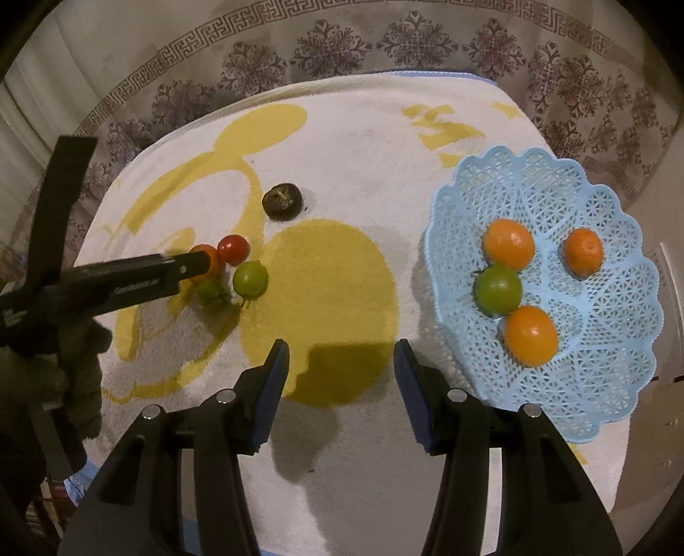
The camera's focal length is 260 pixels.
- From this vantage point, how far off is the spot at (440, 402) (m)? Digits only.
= 0.075
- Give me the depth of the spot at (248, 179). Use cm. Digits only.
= 27.6
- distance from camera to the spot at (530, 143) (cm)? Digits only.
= 21.6
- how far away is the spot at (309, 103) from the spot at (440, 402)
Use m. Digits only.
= 0.402
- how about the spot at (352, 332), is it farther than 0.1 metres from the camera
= Yes
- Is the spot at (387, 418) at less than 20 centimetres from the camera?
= Yes
